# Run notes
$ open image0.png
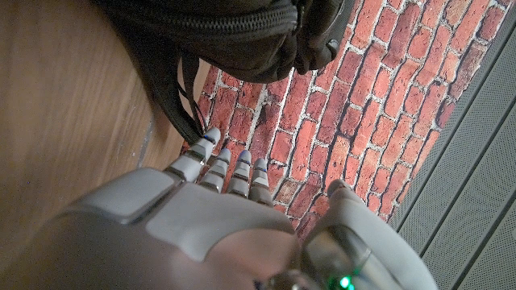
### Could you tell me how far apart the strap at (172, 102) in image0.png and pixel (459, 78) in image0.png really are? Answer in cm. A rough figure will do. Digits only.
91

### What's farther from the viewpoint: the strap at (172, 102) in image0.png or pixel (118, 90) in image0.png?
strap at (172, 102) in image0.png

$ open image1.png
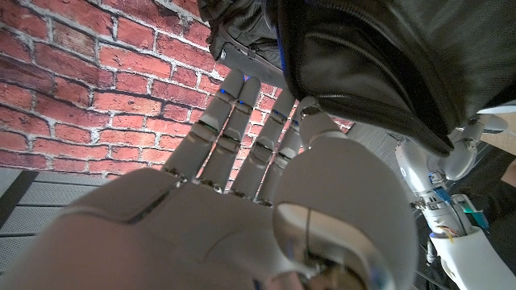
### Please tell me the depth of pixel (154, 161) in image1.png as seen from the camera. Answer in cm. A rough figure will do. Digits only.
78

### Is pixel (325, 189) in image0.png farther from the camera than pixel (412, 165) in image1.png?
Yes

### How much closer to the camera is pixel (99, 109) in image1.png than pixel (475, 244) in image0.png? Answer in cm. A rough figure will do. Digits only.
43

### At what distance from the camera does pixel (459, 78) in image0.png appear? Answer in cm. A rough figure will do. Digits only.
62

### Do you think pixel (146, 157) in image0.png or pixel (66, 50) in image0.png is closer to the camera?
pixel (66, 50) in image0.png

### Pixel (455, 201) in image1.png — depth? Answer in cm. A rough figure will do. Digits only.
33

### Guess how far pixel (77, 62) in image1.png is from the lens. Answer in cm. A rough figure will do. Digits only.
50

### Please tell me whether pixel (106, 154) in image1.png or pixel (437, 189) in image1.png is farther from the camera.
pixel (106, 154) in image1.png

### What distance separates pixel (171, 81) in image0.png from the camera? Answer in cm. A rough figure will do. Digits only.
25

